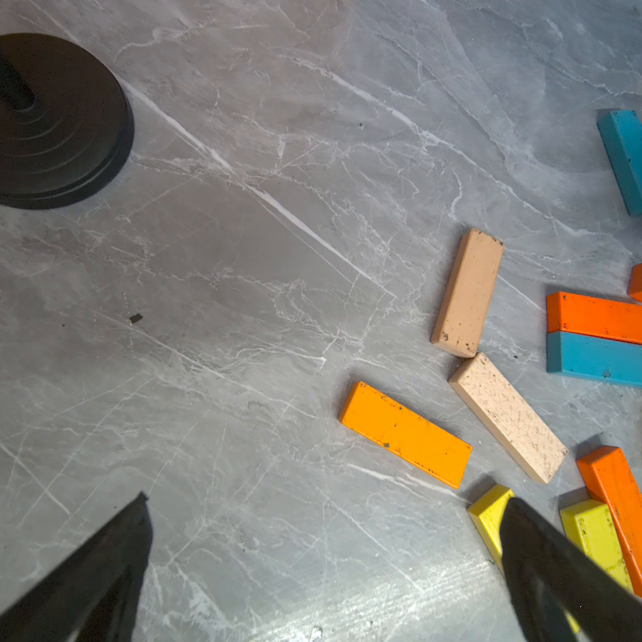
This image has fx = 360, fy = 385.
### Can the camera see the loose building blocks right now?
Yes.

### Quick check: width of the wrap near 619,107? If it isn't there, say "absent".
absent

